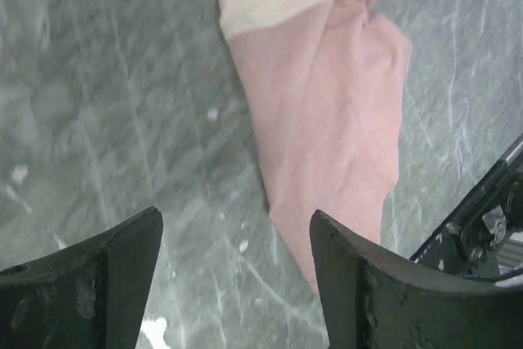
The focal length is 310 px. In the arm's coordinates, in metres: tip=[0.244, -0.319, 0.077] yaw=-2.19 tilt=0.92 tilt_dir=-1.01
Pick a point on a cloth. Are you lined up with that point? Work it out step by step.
Cloth: pixel (322, 51)
Where the gripper would land if lowered straight down: (194, 196)
Gap right in the image ≈ 0.097 m
Gap up in the image ≈ 0.107 m
Image right, in the arm's axes = (cos(yaw), sin(yaw)) = (cos(-2.19), sin(-2.19)) = (-0.580, -0.814)
Image up, in the arm's axes = (-sin(yaw), cos(yaw)) = (0.814, -0.580)
Move = gap right * image right + gap up * image up = 0.097 * (-0.580, -0.814) + 0.107 * (0.814, -0.580) = (0.031, -0.141) m
Target = tip + move = (0.244, -0.319) + (0.031, -0.141) = (0.275, -0.460) m
Distance to move = sqrt(0.031^2 + (-0.141)^2) = 0.144 m
Lined up (within 0.02 m)? 0.144 >= 0.02, so no
